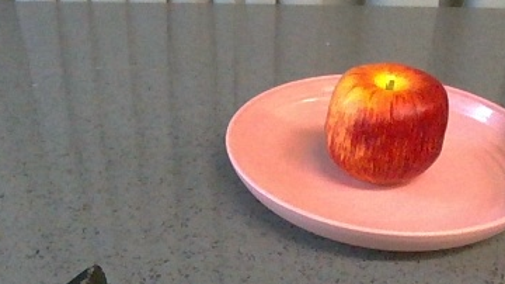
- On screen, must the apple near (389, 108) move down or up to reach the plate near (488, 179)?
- down
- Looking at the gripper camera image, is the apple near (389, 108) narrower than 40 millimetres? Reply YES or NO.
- NO
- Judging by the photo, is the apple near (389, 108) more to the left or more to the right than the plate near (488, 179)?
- left
